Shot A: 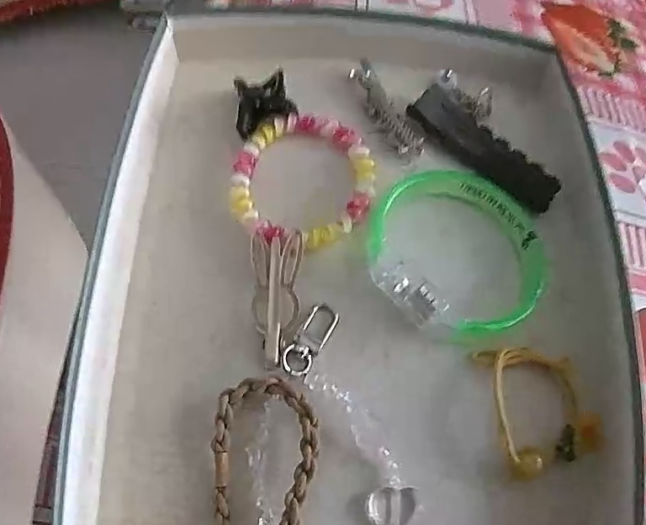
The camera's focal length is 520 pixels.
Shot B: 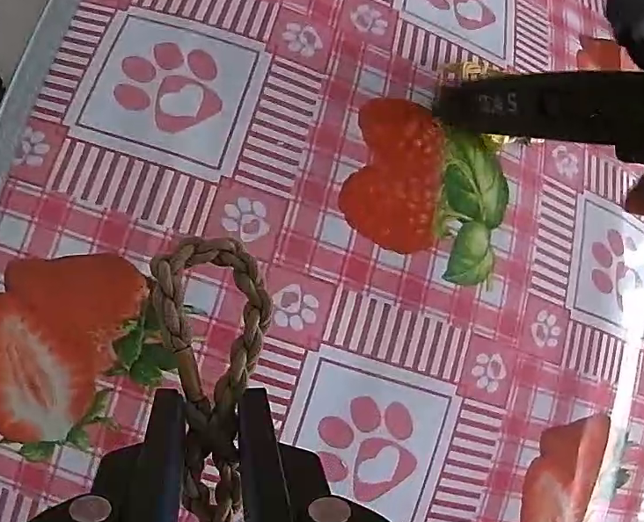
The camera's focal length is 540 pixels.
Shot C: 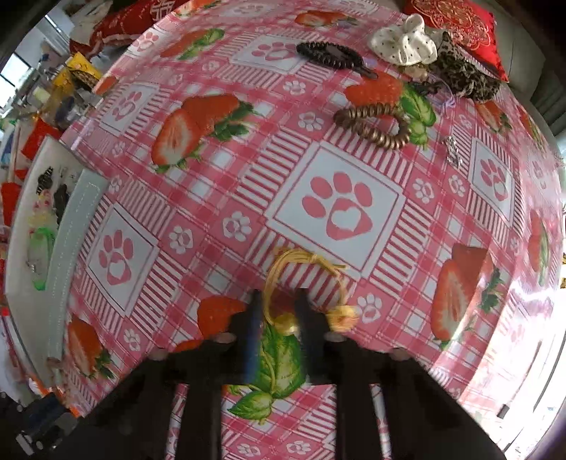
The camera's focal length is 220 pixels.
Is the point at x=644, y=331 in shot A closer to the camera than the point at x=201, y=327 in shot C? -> No
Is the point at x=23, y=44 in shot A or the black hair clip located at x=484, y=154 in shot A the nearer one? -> The black hair clip located at x=484, y=154 in shot A
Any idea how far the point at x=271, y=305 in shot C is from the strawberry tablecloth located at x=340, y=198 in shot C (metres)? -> 0.079 metres
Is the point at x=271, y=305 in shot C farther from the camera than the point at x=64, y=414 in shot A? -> No
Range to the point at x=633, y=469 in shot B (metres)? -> 0.262 metres
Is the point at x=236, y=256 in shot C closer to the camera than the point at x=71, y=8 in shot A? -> Yes
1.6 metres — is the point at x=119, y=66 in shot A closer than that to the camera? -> Yes
